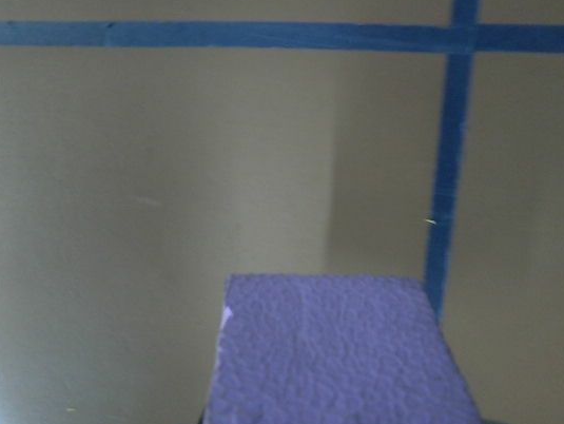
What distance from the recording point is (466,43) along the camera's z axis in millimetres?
185

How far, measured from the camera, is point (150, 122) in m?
0.212

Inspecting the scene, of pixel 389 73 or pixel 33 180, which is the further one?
pixel 33 180

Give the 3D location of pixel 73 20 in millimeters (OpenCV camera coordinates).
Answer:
(-87, -79, 202)

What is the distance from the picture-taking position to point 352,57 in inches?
7.58

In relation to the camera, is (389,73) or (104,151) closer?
(389,73)

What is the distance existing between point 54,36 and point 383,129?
0.470 ft

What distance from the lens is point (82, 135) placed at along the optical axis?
21.9 centimetres

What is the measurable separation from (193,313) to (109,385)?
0.070m

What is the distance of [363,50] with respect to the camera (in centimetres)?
19.1

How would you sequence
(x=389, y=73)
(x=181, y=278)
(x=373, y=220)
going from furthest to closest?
(x=181, y=278) → (x=373, y=220) → (x=389, y=73)

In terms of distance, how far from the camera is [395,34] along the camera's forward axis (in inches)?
7.38

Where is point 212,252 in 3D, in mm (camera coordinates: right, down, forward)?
(-33, 19, 229)

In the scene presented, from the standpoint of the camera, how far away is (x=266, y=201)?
21.7cm

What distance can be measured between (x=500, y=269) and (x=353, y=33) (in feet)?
0.390

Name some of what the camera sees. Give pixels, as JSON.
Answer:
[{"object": "rough purple block", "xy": [342, 370]}]

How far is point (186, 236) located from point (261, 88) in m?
0.078

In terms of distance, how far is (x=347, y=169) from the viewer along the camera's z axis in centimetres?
20.7
